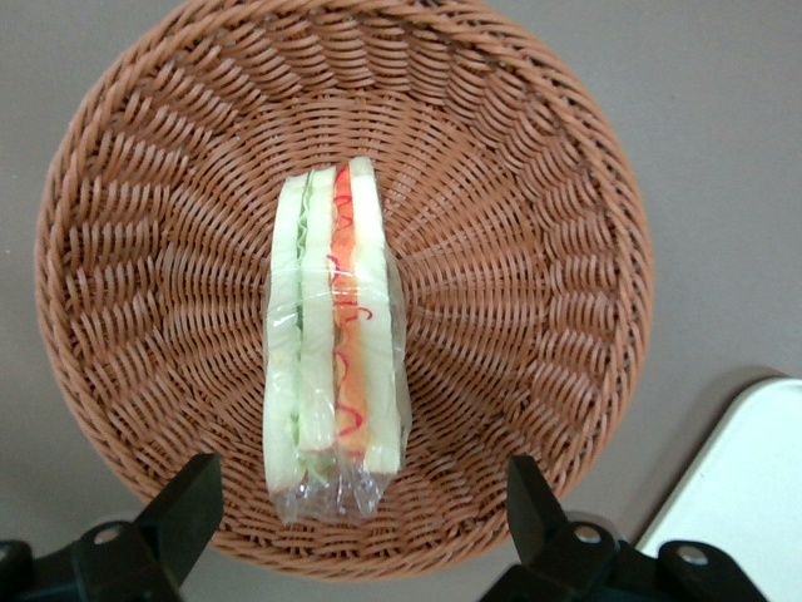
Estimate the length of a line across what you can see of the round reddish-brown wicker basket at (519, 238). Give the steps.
Actual size ≈ 28.9 cm
Edges: (38, 289), (650, 289)
Size in pixels = 650 - 38 = 612 px
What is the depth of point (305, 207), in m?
0.223
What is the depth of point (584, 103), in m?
0.205
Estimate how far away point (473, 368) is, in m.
0.275
